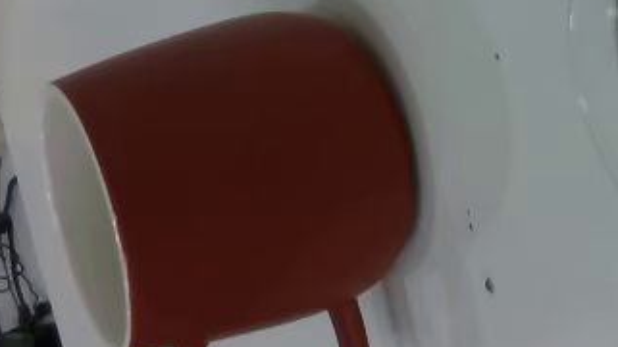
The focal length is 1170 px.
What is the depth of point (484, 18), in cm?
29.1
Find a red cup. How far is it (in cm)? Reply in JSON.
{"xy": [231, 159], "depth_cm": 30.5}
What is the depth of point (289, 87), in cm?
32.0
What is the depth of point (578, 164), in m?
0.270
